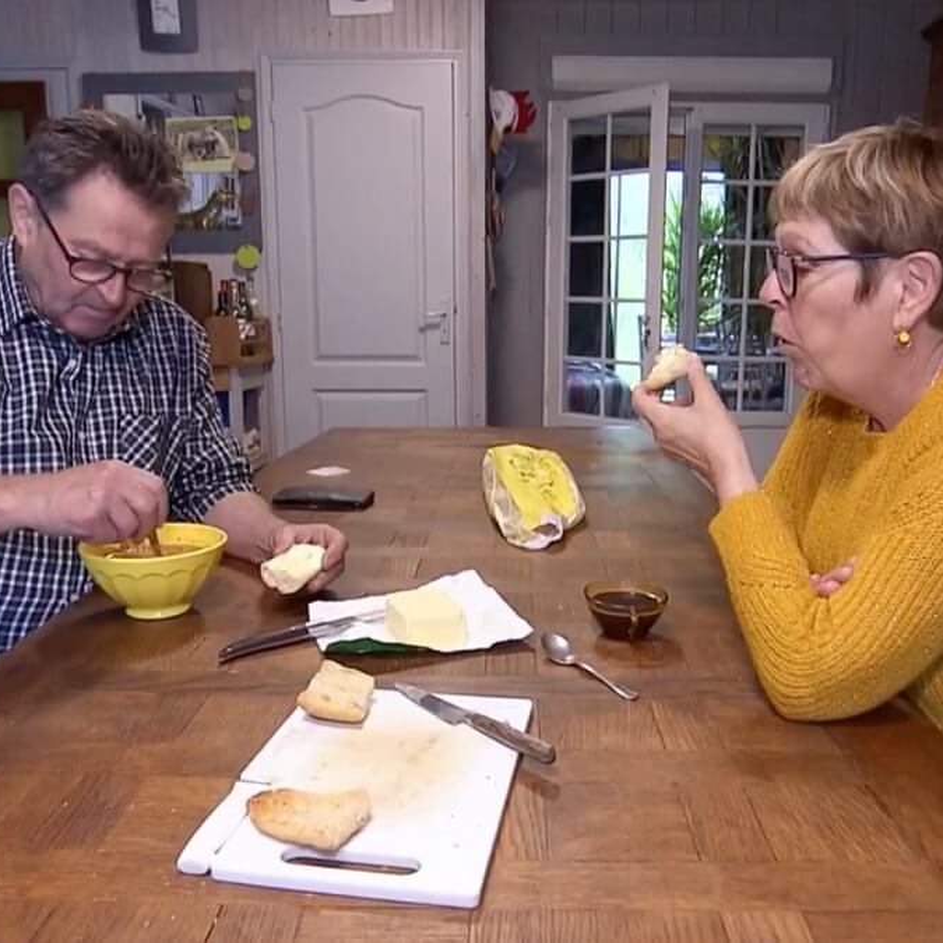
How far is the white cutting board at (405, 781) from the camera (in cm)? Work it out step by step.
Opposite edges: (199, 827), (491, 862)
Actual size across the line of sight ~ 20.2 cm
Size in the image = sqrt((491 - 199)**2 + (862 - 827)**2) = 294 px
Focal length ~ 920 px
Depth = focal length * actual size / size in the image = 920 * 20.2 / 294 = 63.2 cm
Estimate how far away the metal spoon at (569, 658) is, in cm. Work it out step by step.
Opposite edges: (543, 633), (632, 701)
Actual size across the line of sight ~ 10.7 cm
Size in the image = sqrt((632 - 543)**2 + (701 - 633)**2) = 112 px
Depth = focal length * actual size / size in the image = 920 * 10.7 / 112 = 87.9 cm
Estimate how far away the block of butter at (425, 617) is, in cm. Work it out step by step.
Opposite edges: (383, 619), (465, 619)
Actual size across the line of sight ~ 8.0 cm
Size in the image = 465 - 383 = 82 px
Depth = focal length * actual size / size in the image = 920 * 8.0 / 82 = 89.8 cm
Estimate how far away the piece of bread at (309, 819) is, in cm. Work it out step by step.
Opposite edges: (247, 814), (370, 818)
Actual size across the line of sight ~ 7.8 cm
Size in the image = sqrt((370 - 247)**2 + (818 - 814)**2) = 123 px
Depth = focal length * actual size / size in the image = 920 * 7.8 / 123 = 58.3 cm
